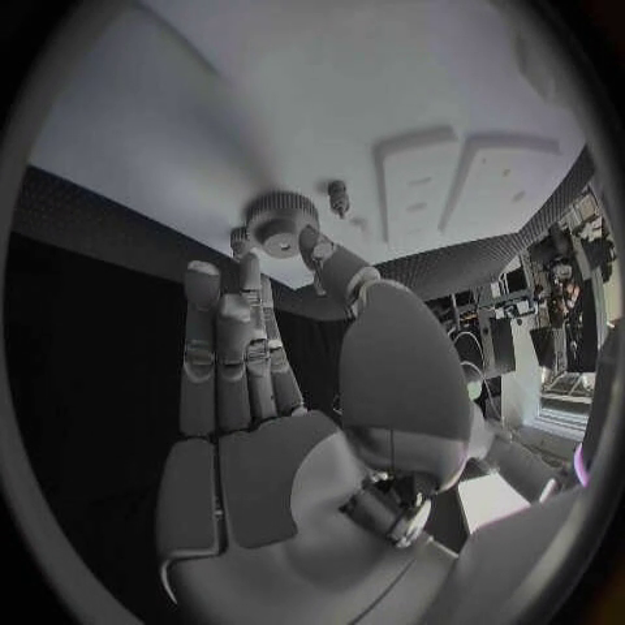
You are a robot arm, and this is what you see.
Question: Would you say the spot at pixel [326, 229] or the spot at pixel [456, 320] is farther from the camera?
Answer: The spot at pixel [456, 320].

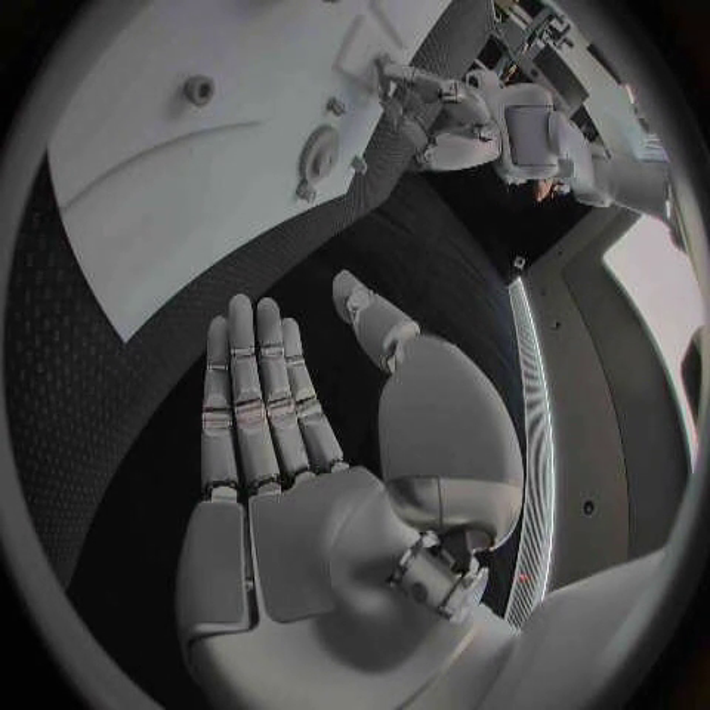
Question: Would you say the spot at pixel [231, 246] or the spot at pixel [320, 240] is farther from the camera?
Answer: The spot at pixel [320, 240].

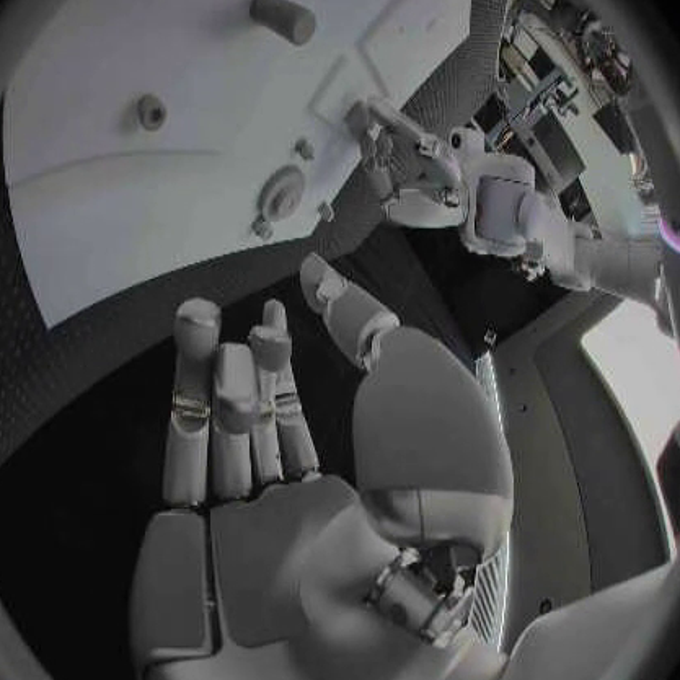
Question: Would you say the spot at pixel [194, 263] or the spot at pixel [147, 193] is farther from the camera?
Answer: The spot at pixel [194, 263].

